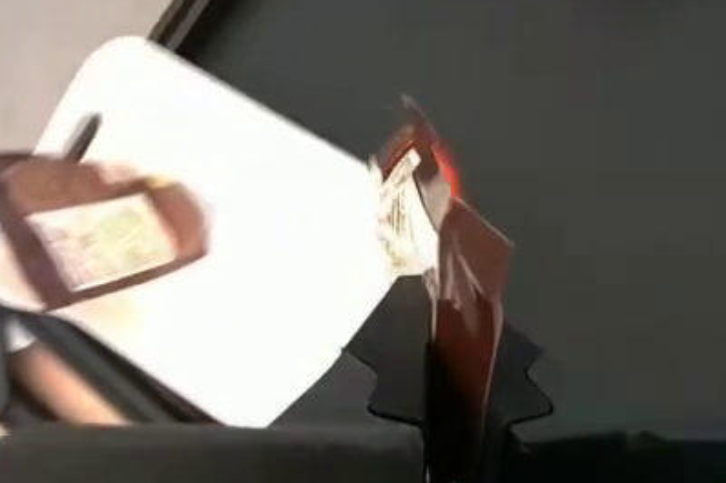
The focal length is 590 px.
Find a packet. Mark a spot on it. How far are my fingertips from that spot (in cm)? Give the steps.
Where the fingertips would meet: pixel (422, 313), depth ≈ 11.0 cm
Packet: pixel (104, 230), depth ≈ 26.8 cm
Forward = object depth − fingertip depth = 26.8 − 11.0 = 15.8 cm
Right of the fingertips ≈ -13.0 cm
Down from the fingertips ≈ -1.0 cm
Total distance = √(forward² + right² + down²) = √(15.8² + (-13.0)² + (-1.0)²) = 20.5 cm
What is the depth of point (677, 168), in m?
0.302
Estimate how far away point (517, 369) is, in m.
0.070
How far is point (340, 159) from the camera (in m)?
0.260
